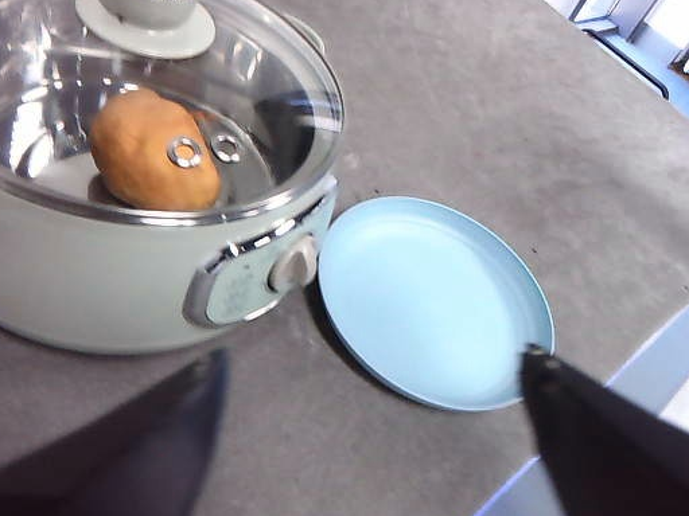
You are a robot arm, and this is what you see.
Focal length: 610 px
Input: How far to the side of the end effector does the matte orange-brown potato @ column 152, row 152 lie? Reply in plain English.
Output: With respect to the gripper tips, the lateral displacement of the matte orange-brown potato @ column 152, row 152 is 12.9 centimeters to the left.
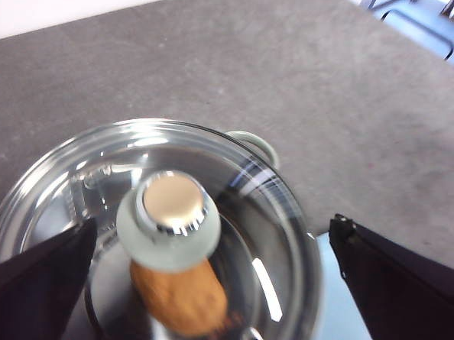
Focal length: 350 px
Input: How far to the side of the end effector does the potato @ column 179, row 296 lie? Reply in plain English.
Output: With respect to the gripper tips, the lateral displacement of the potato @ column 179, row 296 is 2.8 centimeters to the left.
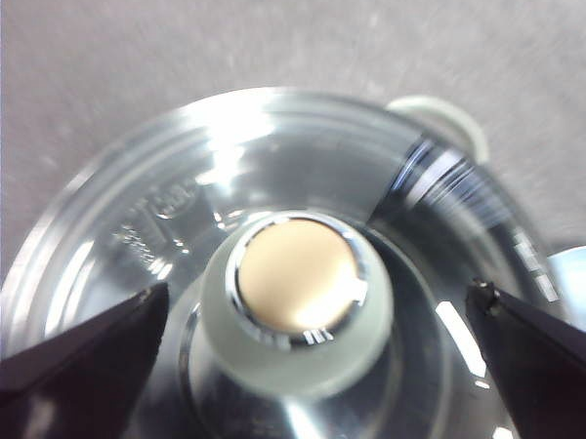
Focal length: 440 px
Input: How far to the side of the end effector does the knob @ column 296, row 307 lie? Reply in plain English.
Output: With respect to the gripper tips, the lateral displacement of the knob @ column 296, row 307 is 0.7 centimeters to the left.
